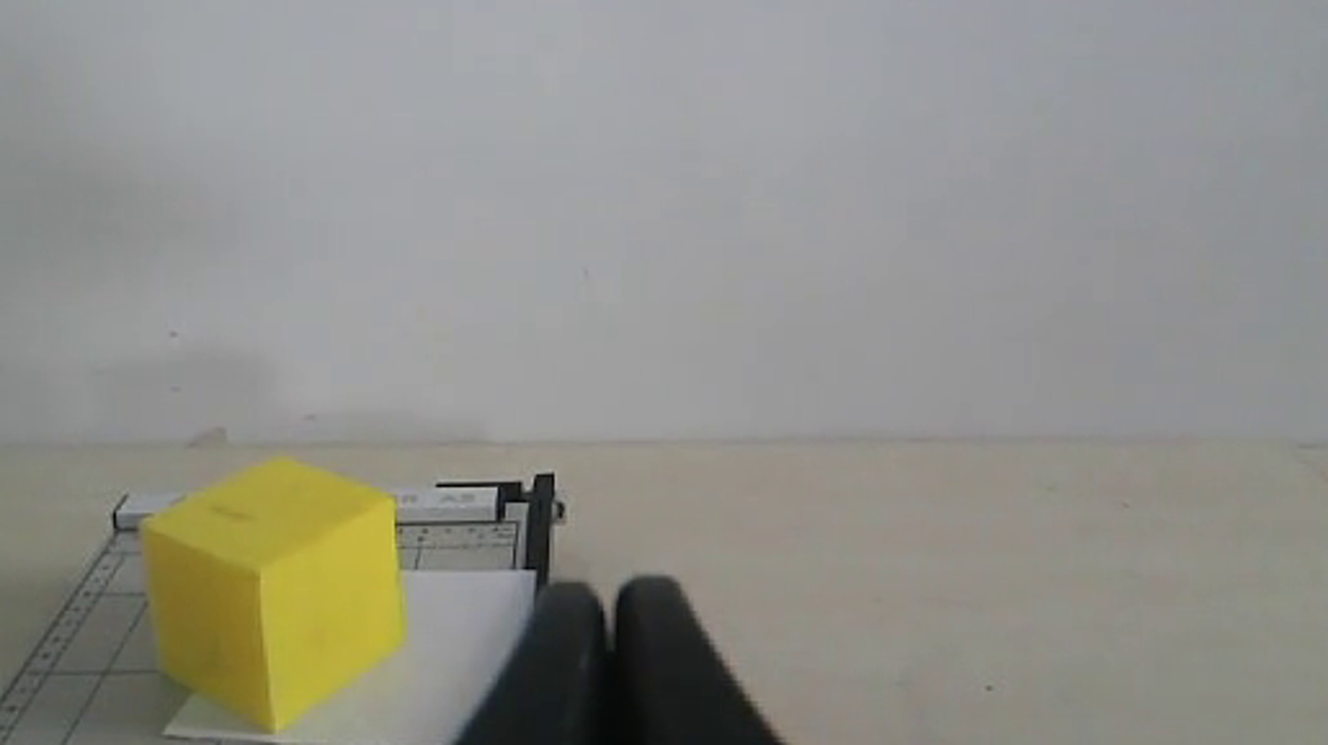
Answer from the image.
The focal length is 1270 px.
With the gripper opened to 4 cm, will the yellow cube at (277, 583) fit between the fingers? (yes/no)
no
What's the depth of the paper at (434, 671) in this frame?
44.5 cm
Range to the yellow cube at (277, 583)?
40.2 cm
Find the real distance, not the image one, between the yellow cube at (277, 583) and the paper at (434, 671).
7.2 cm
